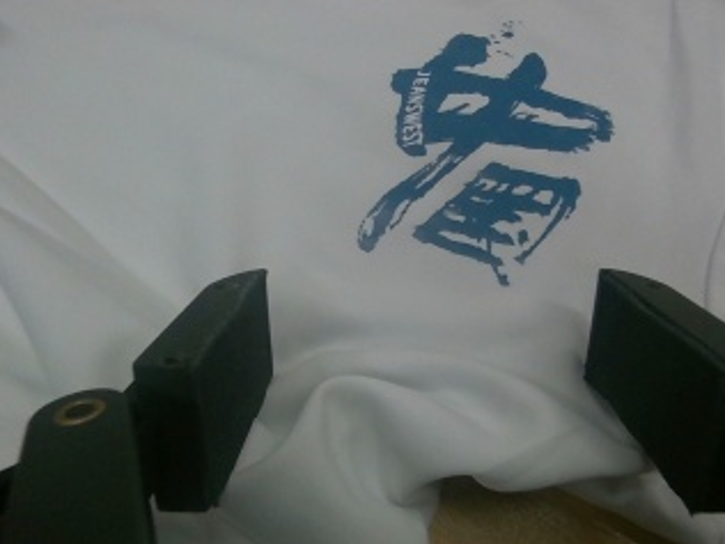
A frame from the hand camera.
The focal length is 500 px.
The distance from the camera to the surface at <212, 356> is 7 centimeters.
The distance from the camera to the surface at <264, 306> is 9 centimeters.
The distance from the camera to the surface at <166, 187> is 13 centimeters.
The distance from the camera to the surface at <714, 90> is 13 centimeters.
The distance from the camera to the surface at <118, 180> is 13 centimeters.
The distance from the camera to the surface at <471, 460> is 8 centimeters.
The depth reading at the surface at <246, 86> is 15 centimeters.
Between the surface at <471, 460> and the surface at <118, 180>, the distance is 11 centimeters.
